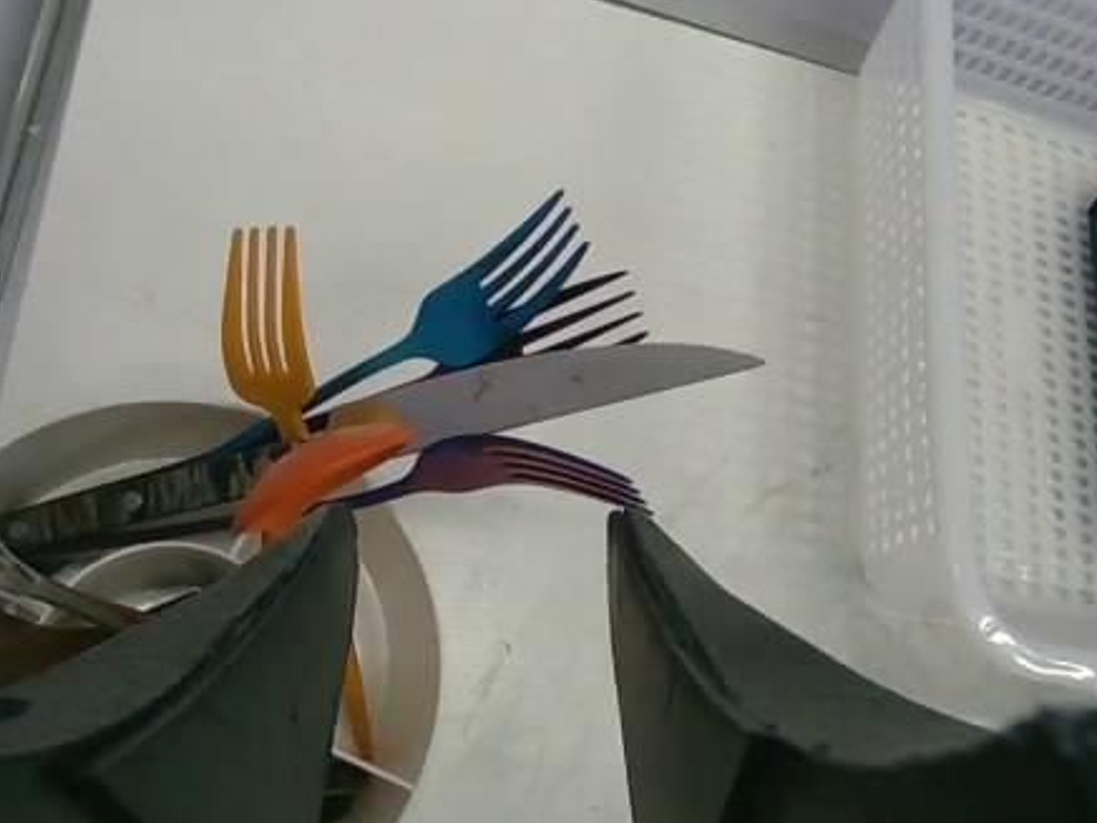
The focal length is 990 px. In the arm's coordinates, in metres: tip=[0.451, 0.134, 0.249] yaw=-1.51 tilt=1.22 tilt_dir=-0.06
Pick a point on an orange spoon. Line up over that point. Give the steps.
Orange spoon: at (340, 454)
Where the gripper would land: (313, 646)
Gap right in the picture: about -0.018 m (measured in the arm's xy plane; from this camera angle, the point appears right of the landing spot)
Gap up in the picture: about 0.021 m
Picture right, in the arm's axes = (cos(yaw), sin(yaw)) = (cos(-1.51), sin(-1.51)) = (0.061, -0.998)
Picture up, in the arm's axes = (-sin(yaw), cos(yaw)) = (0.998, 0.061)
Move = gap right * picture right + gap up * picture up = -0.018 * (0.061, -0.998) + 0.021 * (0.998, 0.061) = (0.020, 0.019) m
New position = tip + move = (0.451, 0.134) + (0.020, 0.019) = (0.471, 0.153) m
Length of the move = sqrt(0.020^2 + 0.019^2) = 0.028 m
Lined up already (within 0.02 m)? 0.028 >= 0.02, so no
